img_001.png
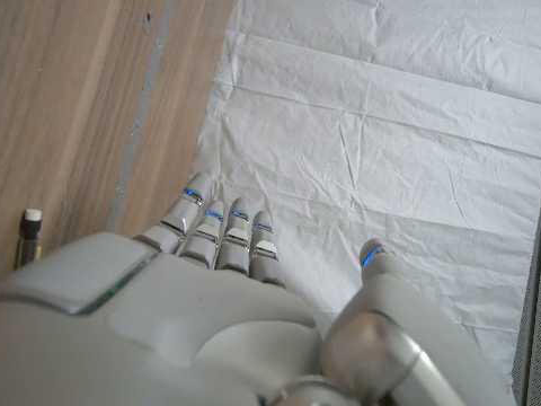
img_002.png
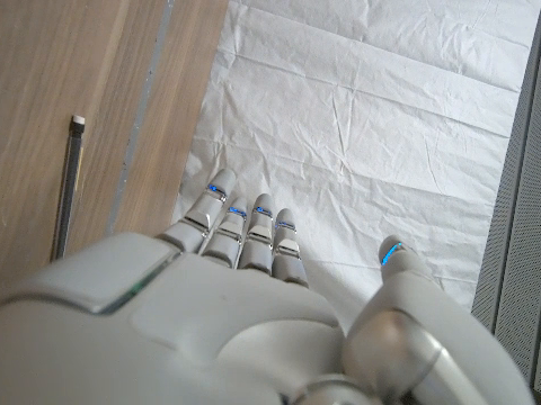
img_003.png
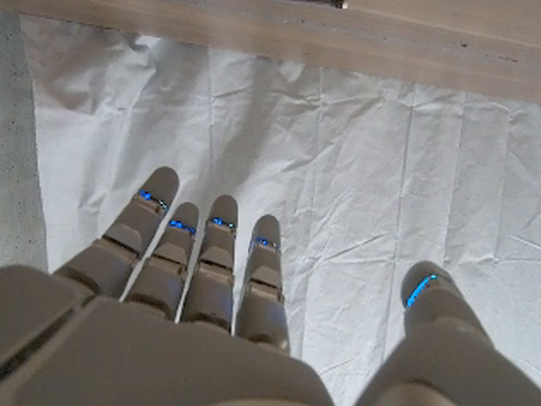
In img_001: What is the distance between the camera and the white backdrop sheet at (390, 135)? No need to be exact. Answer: 22 in from the camera.
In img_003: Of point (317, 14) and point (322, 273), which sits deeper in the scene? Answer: The farther one is point (322, 273).
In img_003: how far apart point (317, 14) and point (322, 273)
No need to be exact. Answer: Around 19 in.
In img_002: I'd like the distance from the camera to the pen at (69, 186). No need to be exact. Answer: Roughly 8 in from the viewpoint.
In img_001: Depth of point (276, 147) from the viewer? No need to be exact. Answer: 21 in or so.
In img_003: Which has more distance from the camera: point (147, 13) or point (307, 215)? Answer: Probably point (307, 215).
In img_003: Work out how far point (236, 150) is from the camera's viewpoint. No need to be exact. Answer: Roughly 28 in from the viewpoint.
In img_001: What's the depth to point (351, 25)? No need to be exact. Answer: The depth is 22 in.
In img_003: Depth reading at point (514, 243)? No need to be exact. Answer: About 33 in.
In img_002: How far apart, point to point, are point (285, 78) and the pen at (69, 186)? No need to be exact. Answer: Roughly 20 in.
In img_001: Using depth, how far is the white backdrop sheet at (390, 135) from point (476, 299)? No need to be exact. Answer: About 16 in, straight-line.
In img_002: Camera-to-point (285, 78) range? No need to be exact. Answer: About 24 in.
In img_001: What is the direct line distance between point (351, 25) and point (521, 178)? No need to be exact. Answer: Close to 21 in.
